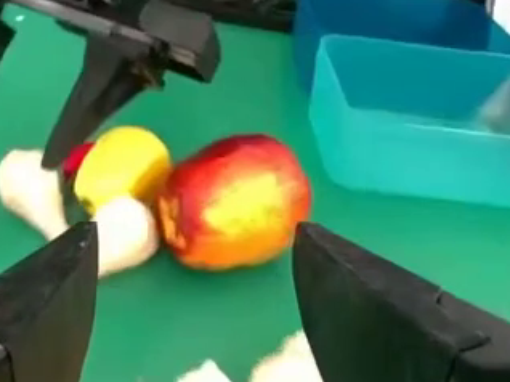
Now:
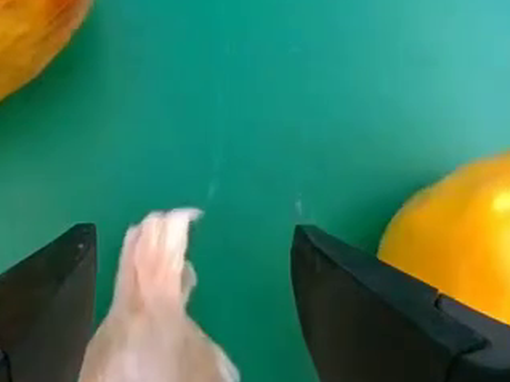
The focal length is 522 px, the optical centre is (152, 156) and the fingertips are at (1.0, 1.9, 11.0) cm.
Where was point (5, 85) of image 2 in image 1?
[256, 252]
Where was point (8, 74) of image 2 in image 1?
[261, 246]
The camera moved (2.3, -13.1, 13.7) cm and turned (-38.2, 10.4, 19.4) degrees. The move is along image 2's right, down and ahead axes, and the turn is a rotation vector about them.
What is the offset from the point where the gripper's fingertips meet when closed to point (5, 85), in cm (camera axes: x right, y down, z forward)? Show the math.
Same point in image 1: (256, 252)
Lens distortion: small
Without the rotation = (256, 252) rotated by (38.2, -10.4, -19.4) degrees = (128, -140)
Disparity in y = -140 - 85 = -225 px
Pixels from centre = -140 - 156 = -296 px
Depth = (focal length * move down - pixels from centre * move ahead) / disparity = (522 * (-13.1) - (-296) * 13.7) / (-225) = (-6838.2 - (-4055.2)) / (-225) = -2783 / (-225) = 12.4 cm
Right of the camera = (x - centre x) * depth / focal length = (5 - 152) * 12.4 / 522 = -3.5 cm
Down from the camera = (y - centre y) * depth / focal length = (85 - 156) * 12.4 / 522 = -1.7 cm
Offset = (right, down, depth) - fingertips = (-3.5, -1.7, 12.4) - (1.0, 1.9, 11.0) = (-4.5, -3.6, 1.4) cm
If I closed now, would that point be between the fingertips? no
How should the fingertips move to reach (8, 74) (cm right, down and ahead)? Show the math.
Same point in image 1: (261, 246)
Lens distortion: small
Without the rotation = (261, 246) rotated by (38.2, -10.4, -19.4) degrees = (132, -150)
Disparity in y = -150 - 74 = -224 px
Pixels from centre = -150 - 156 = -306 px
Depth = (focal length * move down - pixels from centre * move ahead) / disparity = (522 * (-13.1) - (-306) * 13.7) / (-224) = (-6838.2 - (-4192.2)) / (-224) = -2646 / (-224) = 11.8 cm
Right of the camera = (x - centre x) * depth / focal length = (8 - 152) * 11.8 / 522 = -3.3 cm
Down from the camera = (y - centre y) * depth / focal length = (74 - 156) * 11.8 / 522 = -1.9 cm
Offset = (right, down, depth) - fingertips = (-3.3, -1.9, 11.8) - (1.0, 1.9, 11.0) = (-4.3, -3.8, 0.8) cm
If I closed now, would that point be between the fingertips? no
